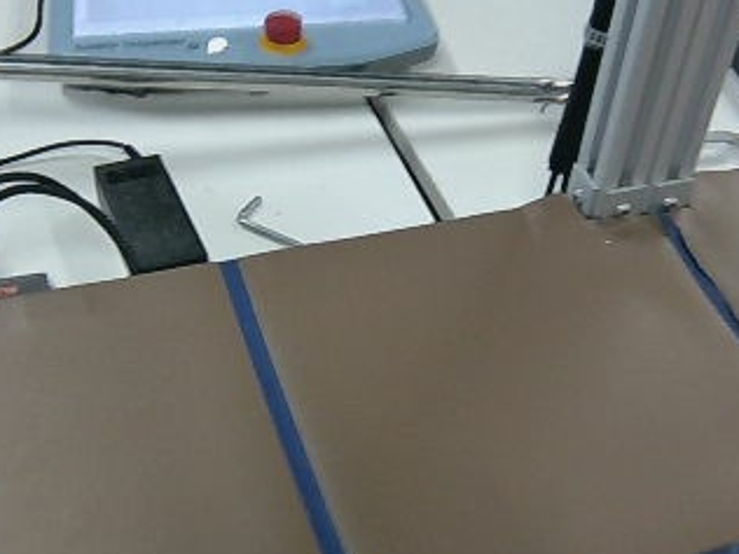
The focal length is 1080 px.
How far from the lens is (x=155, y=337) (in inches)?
19.43

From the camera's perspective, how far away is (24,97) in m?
0.724

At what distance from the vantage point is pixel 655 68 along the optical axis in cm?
51.7

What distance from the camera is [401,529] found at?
1.442 ft

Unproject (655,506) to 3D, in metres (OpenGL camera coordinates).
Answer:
(0.118, -0.094, -0.447)

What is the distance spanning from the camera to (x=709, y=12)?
507 mm

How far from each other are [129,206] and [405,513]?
227mm

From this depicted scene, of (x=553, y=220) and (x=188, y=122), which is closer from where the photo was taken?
(x=553, y=220)

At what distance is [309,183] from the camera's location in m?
0.642

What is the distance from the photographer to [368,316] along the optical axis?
500mm

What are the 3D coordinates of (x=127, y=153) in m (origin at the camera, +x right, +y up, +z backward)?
(-0.147, 0.076, -0.662)

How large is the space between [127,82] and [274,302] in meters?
0.273

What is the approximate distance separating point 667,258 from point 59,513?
0.301 m

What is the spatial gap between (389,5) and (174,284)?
1.304 feet

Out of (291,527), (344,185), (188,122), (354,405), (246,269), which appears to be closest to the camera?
(291,527)

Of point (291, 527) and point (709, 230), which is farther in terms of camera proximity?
point (709, 230)

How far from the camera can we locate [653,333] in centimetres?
49.8

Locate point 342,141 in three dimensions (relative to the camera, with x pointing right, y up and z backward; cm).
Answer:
(-1.7, 8.6, -68.7)

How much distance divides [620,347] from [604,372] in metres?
0.016

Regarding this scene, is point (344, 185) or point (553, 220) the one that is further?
point (344, 185)

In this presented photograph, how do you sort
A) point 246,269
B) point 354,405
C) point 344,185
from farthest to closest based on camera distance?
point 344,185, point 246,269, point 354,405

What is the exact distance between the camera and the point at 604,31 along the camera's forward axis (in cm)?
52.7

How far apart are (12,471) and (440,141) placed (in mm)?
346
